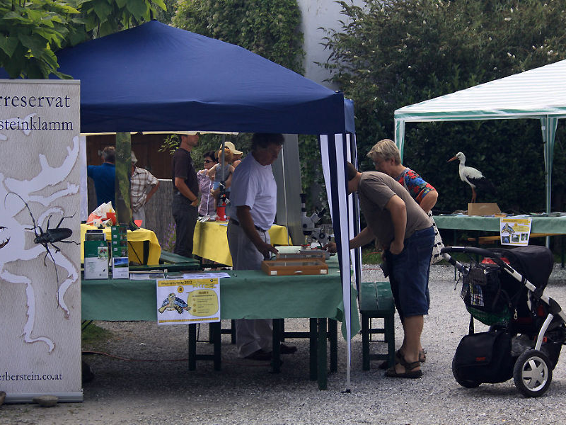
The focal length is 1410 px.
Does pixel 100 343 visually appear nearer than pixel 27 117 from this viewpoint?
No

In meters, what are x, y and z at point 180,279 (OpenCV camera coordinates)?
(-0.68, 0.44, 9.36)

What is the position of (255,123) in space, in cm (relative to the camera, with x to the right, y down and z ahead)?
(-19, -60, 945)

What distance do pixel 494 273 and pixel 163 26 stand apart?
142 inches

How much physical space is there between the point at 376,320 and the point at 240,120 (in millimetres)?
6295

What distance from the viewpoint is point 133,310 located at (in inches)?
367

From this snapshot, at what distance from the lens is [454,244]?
2077cm

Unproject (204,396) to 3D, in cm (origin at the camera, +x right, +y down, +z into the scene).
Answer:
(-54, 126, 969)

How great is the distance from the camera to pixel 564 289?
18466 mm

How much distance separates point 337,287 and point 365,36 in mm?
17468

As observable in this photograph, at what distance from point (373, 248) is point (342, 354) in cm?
1361

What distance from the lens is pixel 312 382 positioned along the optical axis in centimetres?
1026

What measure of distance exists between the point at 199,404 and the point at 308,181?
1756 cm

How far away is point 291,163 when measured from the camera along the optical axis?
14854mm

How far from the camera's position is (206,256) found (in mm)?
15335

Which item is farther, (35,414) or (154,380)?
(154,380)

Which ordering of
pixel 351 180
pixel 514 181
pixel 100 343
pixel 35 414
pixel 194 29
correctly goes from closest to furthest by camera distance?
1. pixel 35 414
2. pixel 351 180
3. pixel 100 343
4. pixel 514 181
5. pixel 194 29

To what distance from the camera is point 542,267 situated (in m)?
9.60

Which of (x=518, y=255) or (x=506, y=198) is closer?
(x=518, y=255)

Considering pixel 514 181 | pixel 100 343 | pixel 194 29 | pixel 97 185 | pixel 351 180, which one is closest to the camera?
pixel 351 180

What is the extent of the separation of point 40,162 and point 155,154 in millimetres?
27461

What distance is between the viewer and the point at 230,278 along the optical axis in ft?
31.2

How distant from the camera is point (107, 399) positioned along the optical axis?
9.45 metres
